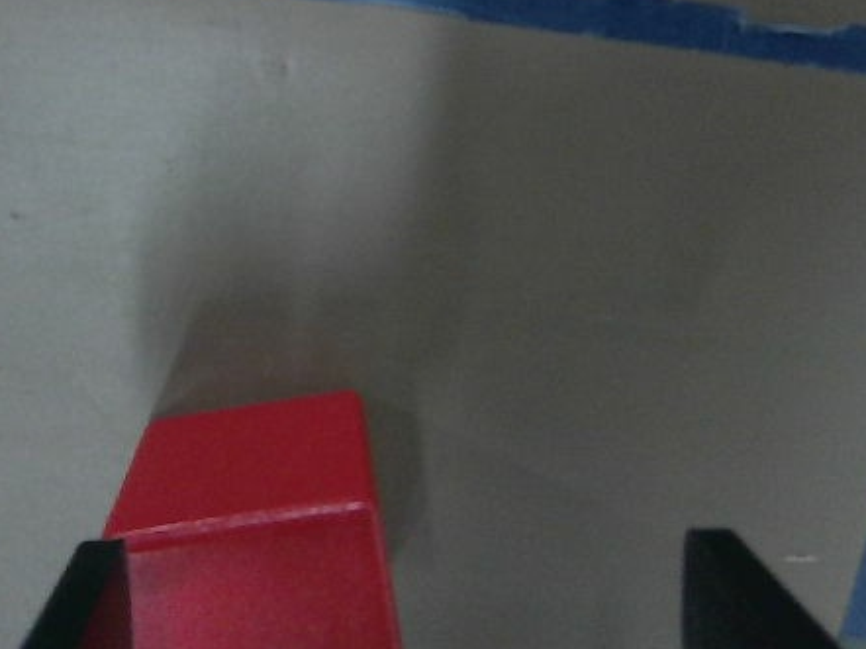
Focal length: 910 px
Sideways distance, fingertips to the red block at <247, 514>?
2.6 cm left.
